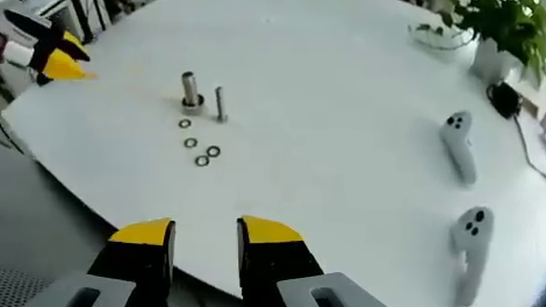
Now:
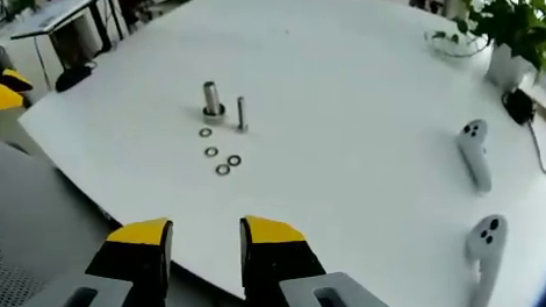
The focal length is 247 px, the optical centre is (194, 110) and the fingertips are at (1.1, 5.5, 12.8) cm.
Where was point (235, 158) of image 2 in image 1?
[214, 149]
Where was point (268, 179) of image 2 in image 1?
[249, 171]
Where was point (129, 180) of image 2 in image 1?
[110, 174]
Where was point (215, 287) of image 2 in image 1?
[207, 285]
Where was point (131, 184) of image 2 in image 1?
[113, 178]
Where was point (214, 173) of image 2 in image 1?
[194, 165]
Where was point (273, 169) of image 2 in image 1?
[254, 160]
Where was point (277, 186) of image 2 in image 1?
[258, 178]
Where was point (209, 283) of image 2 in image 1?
[200, 280]
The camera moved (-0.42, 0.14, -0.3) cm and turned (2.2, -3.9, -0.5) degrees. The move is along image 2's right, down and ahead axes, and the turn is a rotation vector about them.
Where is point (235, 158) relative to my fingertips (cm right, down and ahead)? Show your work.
In image 1: (214, 149)
Lens distortion: small
With the camera's turn undone = (214, 149) rotated by (-2.2, 3.9, 0.5) degrees = (231, 159)
Parallax in x = 231 - 235 = -4 px, too small to triangulate
Depth ≈ 32.5 cm
Right of the camera = (x - centre x) * depth / focal length = (235 - 194) * 32.5 / 247 = 5.4 cm
Down from the camera = (y - centre y) * depth / focal length = (158 - 110) * 32.5 / 247 = 6.3 cm
From the fingertips = (right, down, depth) - fingertips = (5.4, 6.3, 32.5) - (1.1, 5.5, 12.8) = (4.3, 0.8, 19.7) cm
Between the fingers? no
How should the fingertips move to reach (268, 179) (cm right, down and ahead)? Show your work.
In image 1: (249, 171)
Lens distortion: small
With the camera's turn undone = (249, 171) rotated by (-2.2, 3.9, 0.5) degrees = (267, 183)
Parallax in y = 183 - 179 = 4 px, too small to triangulate
Depth ≈ 28.8 cm
Right of the camera ≈ 9.2 cm
Down from the camera ≈ 8.5 cm
From the fingertips = (right, down, depth) - fingertips = (9.2, 8.5, 28.8) - (1.1, 5.5, 12.8) = (8.1, 3.0, 16.0) cm
Between the fingers? no
